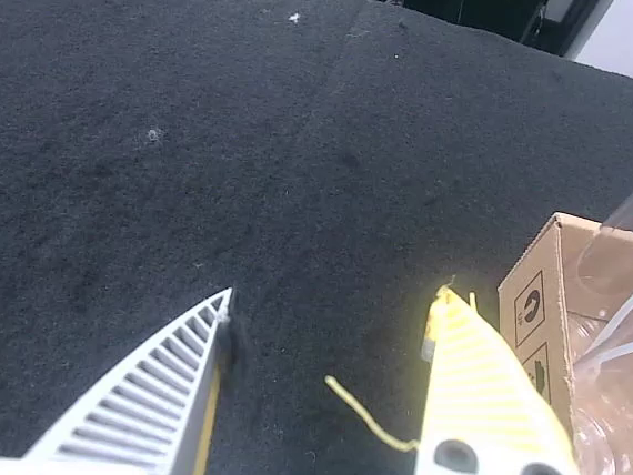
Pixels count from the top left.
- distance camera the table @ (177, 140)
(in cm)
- About 27.2 cm.
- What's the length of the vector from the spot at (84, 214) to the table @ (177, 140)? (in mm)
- About 67 mm.
